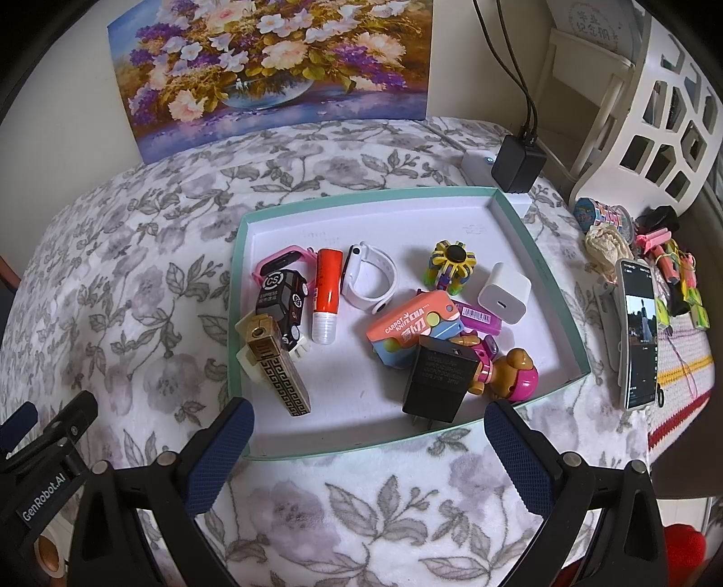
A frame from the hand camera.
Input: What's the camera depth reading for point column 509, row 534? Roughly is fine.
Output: That's 15 cm.
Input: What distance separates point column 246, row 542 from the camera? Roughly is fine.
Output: Depth: 15 cm.
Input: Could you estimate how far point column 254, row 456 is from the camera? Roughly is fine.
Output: Close to 18 cm.
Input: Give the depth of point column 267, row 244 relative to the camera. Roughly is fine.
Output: Its depth is about 28 cm.
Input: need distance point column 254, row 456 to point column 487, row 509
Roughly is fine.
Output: Around 19 cm.
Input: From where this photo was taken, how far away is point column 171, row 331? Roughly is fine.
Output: That's 23 cm.
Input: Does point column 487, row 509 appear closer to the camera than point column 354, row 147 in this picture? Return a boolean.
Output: True
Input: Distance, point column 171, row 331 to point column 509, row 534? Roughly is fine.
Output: 37 cm
